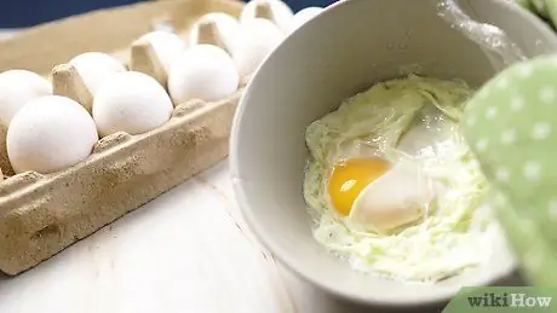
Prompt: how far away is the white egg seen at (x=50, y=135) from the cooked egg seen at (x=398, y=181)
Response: Approximately 17.6 centimeters

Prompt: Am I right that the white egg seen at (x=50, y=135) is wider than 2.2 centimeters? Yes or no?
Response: Yes

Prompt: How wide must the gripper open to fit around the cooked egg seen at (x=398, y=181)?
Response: Approximately 9.6 centimeters

